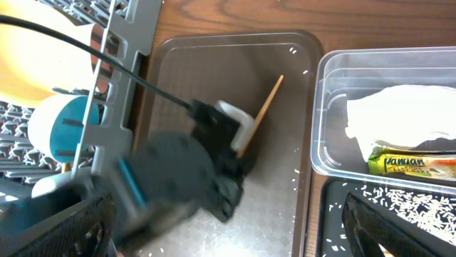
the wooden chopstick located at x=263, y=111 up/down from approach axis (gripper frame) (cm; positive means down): 5.5
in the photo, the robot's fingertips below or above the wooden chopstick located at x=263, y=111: below
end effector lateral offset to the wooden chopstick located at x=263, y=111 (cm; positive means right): 5.7
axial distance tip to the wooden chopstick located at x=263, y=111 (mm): 265
